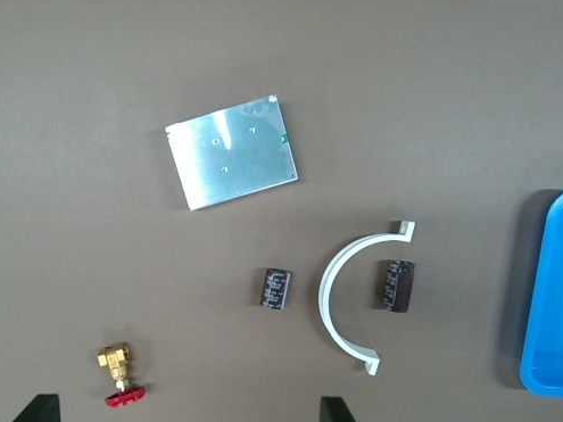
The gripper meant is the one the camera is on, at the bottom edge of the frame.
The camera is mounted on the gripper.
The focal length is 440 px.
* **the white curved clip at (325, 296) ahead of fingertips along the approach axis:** 37.9 centimetres
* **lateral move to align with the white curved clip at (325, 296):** right 14.3 centimetres
